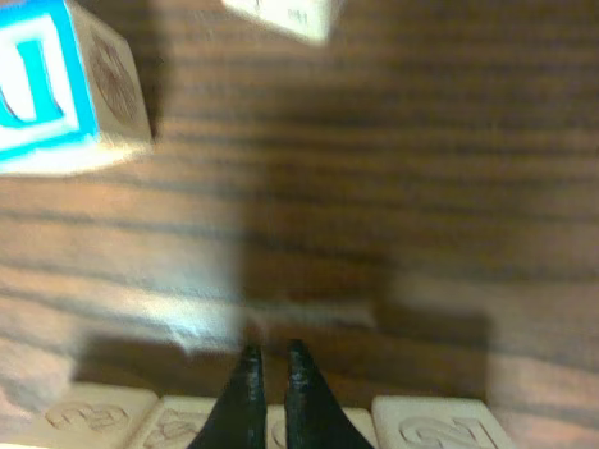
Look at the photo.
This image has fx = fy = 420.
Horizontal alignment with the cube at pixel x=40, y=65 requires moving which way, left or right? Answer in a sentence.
Measured against the claw, the cube at pixel x=40, y=65 lies left.
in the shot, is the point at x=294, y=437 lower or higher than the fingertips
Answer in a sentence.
In the shot, the point at x=294, y=437 appears lower than the fingertips.
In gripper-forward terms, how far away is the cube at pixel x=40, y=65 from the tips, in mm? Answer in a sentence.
Ignoring sideways offset, the cube at pixel x=40, y=65 is ahead of the fingertips along the approach axis by 19 millimeters.
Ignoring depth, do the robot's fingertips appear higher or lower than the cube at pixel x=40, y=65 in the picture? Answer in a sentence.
In the picture, the robot's fingertips appear lower than the cube at pixel x=40, y=65.
